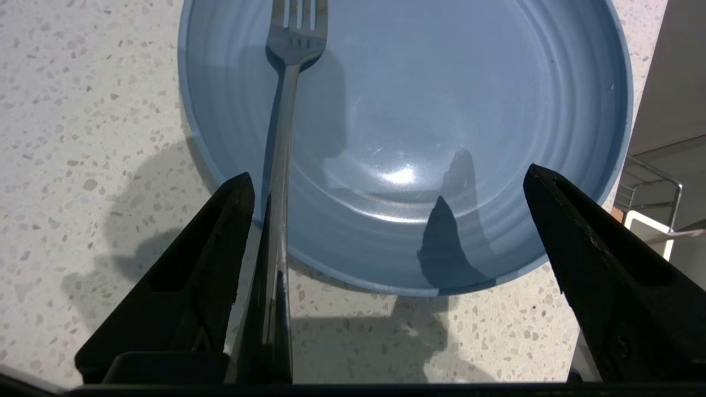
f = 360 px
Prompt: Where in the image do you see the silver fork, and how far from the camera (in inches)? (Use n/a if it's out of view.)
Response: (281, 138), 5.6 inches

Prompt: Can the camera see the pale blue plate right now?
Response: yes

